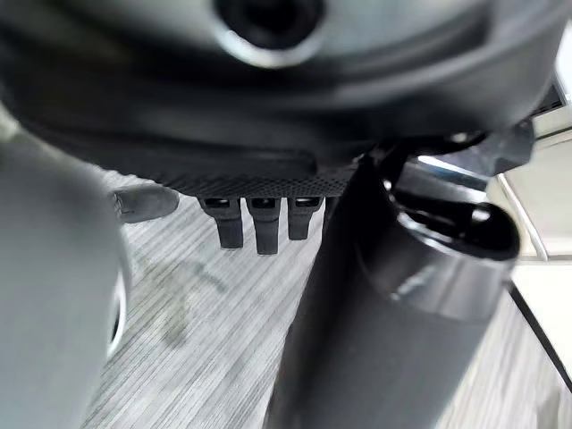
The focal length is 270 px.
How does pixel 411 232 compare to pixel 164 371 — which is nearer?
pixel 411 232

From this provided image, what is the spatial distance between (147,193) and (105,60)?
47.7 centimetres

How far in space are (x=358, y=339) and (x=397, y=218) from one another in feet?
0.101

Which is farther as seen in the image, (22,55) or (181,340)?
(181,340)

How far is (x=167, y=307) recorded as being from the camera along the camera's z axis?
55.6 cm

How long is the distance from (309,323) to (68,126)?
2.90 inches

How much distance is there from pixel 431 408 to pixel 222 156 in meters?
0.078

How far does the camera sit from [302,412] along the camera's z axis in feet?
0.247

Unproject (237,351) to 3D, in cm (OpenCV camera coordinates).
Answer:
(-14.0, 28.7, 61.5)

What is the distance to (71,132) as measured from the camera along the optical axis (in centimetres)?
6.0

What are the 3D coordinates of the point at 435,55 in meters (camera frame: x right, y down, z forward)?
(0.025, -0.031, 0.049)

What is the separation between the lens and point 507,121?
57mm

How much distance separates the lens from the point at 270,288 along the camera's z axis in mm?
669

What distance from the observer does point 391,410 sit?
63 mm

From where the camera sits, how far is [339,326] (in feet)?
0.217

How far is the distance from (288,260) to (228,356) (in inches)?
10.09

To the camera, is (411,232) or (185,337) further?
(185,337)

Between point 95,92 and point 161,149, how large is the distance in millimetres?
15

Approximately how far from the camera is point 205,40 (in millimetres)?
48

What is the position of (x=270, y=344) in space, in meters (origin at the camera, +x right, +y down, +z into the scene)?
(-0.069, 0.288, 0.654)

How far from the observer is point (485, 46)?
49 millimetres
